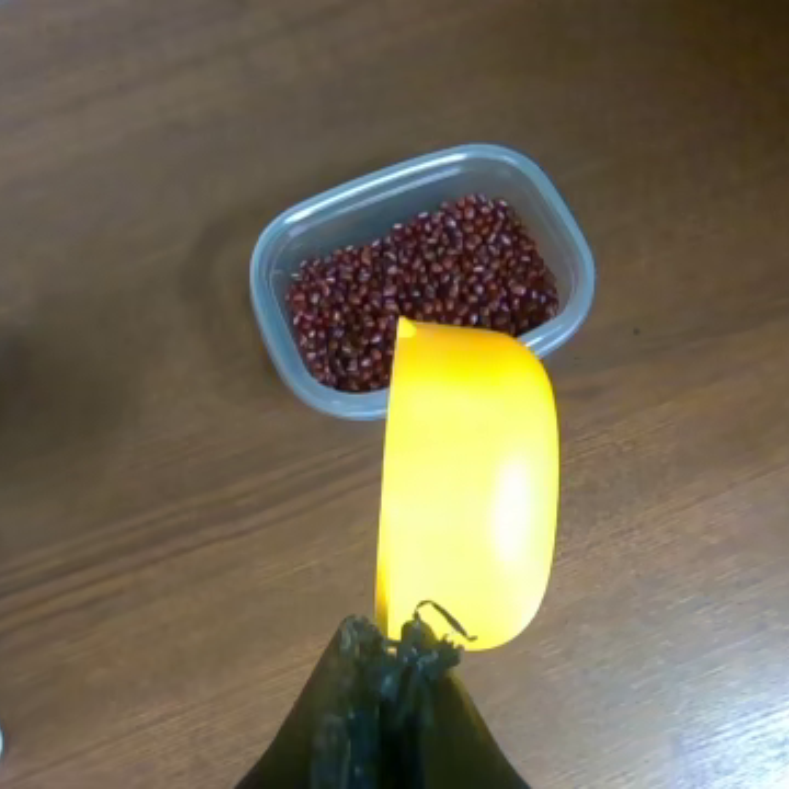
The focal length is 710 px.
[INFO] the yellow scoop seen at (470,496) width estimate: 1.0 inches.
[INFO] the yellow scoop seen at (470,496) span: 1.8 inches.
